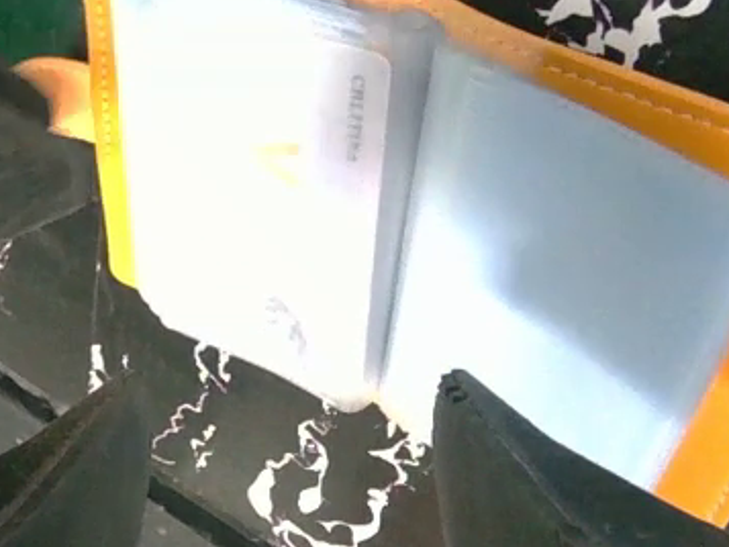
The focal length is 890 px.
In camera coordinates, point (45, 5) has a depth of 0.198 metres.
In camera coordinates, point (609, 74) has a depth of 0.140 metres.
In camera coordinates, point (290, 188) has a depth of 0.178 metres.
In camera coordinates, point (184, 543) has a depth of 0.330 metres.
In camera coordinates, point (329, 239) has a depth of 0.181 metres.
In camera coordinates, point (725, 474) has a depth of 0.169 metres.
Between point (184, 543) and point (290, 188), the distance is 0.200 metres.
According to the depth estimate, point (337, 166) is 0.170 metres from the camera.
